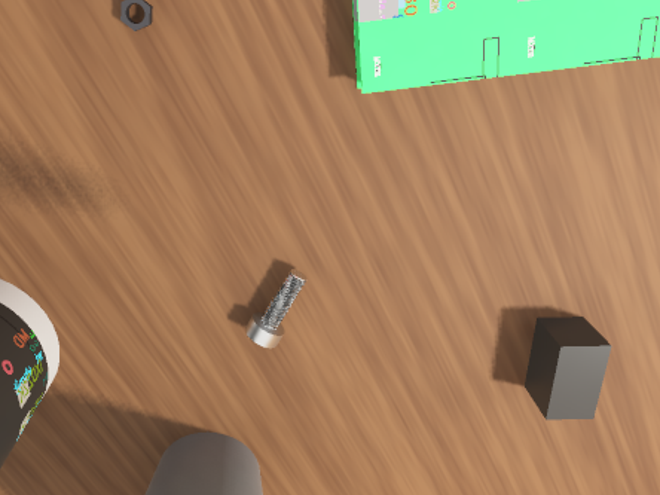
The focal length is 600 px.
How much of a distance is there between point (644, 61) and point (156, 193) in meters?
0.18

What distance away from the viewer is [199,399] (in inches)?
10.41

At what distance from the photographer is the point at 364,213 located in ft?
0.78

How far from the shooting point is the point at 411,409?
0.903 ft

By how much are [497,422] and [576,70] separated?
0.15 meters

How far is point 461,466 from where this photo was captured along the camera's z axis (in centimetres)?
29.0

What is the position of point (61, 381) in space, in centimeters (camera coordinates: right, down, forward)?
(-12.1, 6.0, 25.5)

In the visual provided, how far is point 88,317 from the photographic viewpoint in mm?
245

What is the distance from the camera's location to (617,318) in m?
0.27

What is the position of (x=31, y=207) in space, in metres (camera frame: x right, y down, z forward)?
(-0.117, -0.016, 0.225)

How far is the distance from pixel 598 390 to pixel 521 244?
0.07 metres

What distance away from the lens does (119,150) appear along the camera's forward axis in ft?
0.72

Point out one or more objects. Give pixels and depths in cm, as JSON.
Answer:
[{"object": "block", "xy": [567, 367], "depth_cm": 24.4}, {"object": "bolt", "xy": [269, 320], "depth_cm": 24.0}, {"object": "nut", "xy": [127, 17], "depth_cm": 20.0}]

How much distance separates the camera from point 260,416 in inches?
10.65
